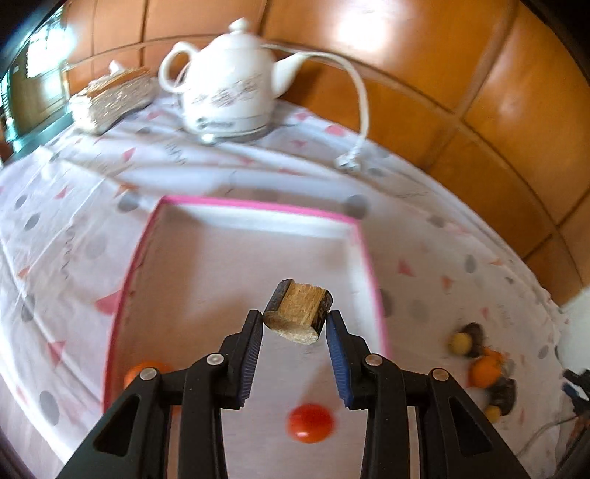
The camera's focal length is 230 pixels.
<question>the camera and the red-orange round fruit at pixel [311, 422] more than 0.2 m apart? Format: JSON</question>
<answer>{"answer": false}</answer>
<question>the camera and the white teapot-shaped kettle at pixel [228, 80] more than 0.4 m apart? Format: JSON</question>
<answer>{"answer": false}</answer>
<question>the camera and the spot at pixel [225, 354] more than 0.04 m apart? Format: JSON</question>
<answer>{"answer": true}</answer>
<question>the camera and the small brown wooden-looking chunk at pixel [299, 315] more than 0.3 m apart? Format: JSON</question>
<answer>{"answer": false}</answer>
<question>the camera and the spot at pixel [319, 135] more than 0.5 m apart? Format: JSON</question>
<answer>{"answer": false}</answer>
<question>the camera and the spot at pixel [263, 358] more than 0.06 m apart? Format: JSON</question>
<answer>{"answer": true}</answer>
